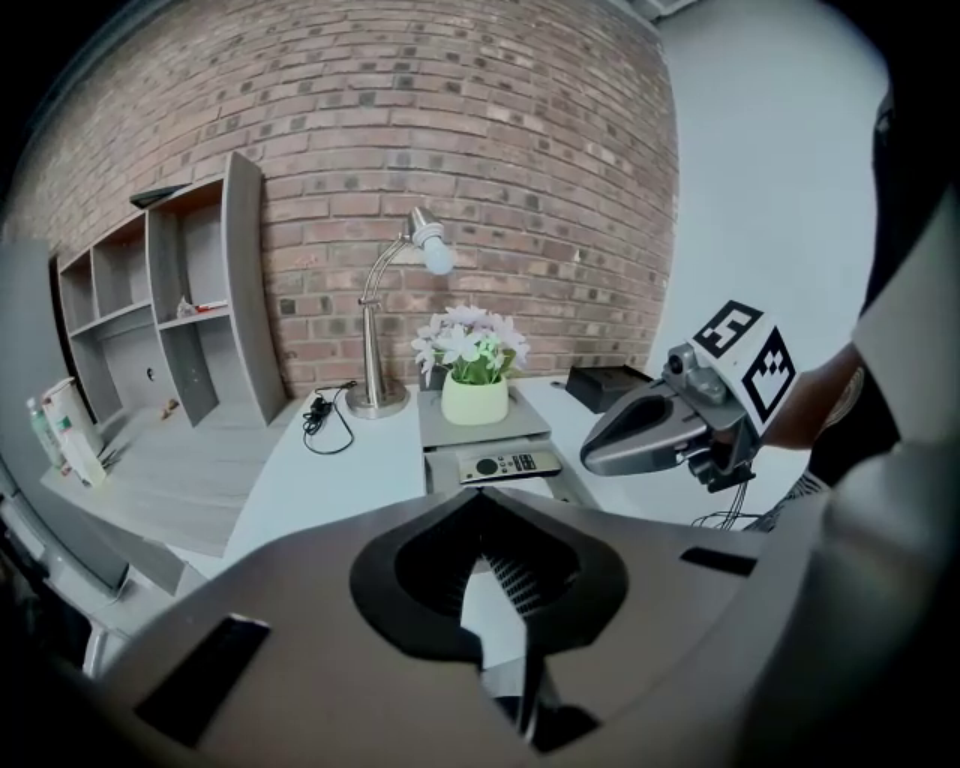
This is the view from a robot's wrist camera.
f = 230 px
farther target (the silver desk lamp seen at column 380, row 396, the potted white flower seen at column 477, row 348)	The silver desk lamp
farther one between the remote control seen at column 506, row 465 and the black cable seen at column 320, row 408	The black cable
